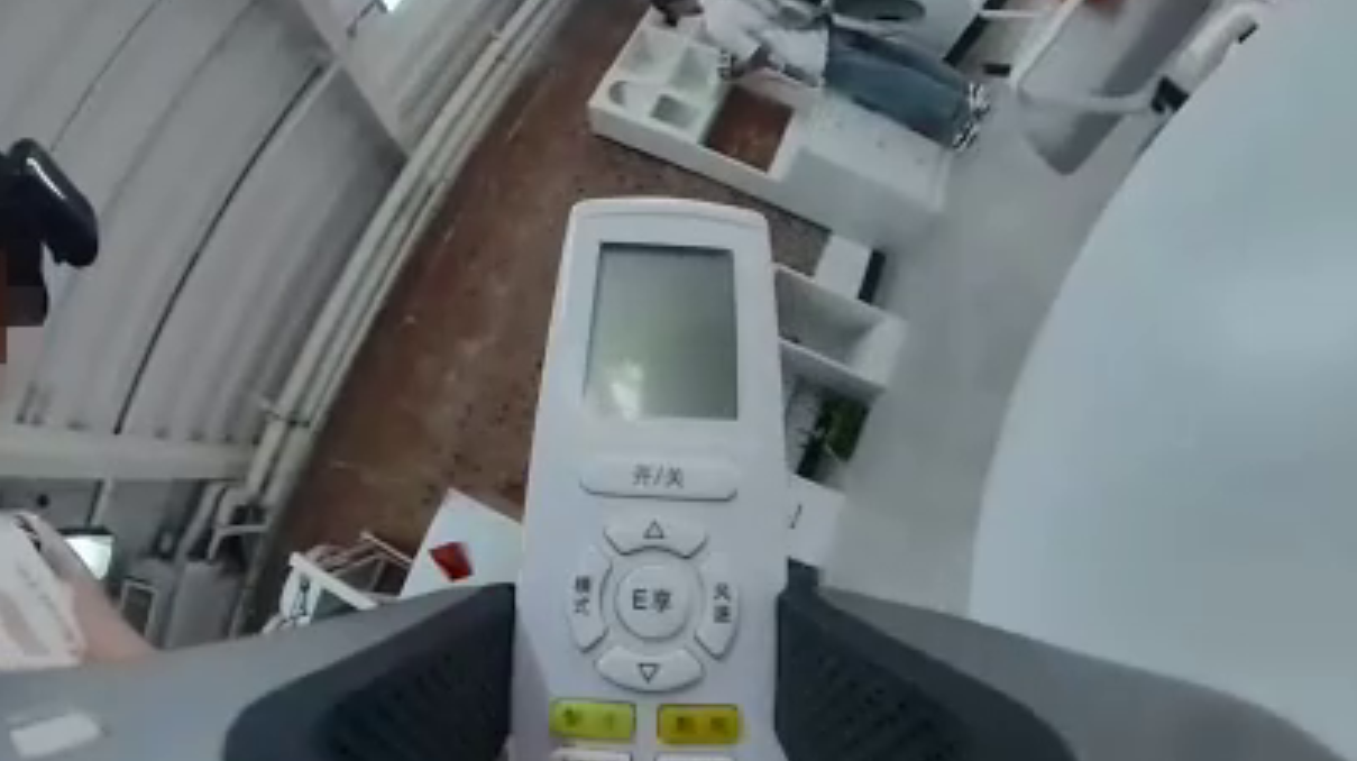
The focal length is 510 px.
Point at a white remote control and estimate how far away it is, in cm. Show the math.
Pixel: (651, 530)
Edges: (527, 549), (783, 558)
Span in the image = √((783 − 527)² + (558 − 549)²) = 256 px
Real span ≈ 4.9 cm
Distance = focal length × real span ÷ span in the image = 510 × 4.9 ÷ 256 = 9.8 cm
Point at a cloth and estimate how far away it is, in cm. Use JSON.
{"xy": [883, 75], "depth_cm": 218.7}
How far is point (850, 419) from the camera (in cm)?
231.1
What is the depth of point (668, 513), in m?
0.093
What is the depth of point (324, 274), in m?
2.606
